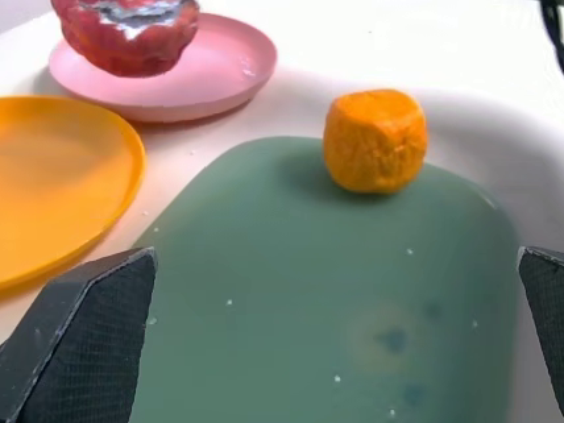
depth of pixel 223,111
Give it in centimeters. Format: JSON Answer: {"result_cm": 41.4}
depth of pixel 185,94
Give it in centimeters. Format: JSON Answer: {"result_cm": 43.9}
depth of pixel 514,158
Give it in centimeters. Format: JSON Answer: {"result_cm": 38.3}
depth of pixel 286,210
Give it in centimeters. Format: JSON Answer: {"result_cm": 32.9}
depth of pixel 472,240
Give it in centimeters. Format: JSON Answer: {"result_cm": 31.1}
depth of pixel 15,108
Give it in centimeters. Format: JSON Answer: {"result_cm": 39.4}
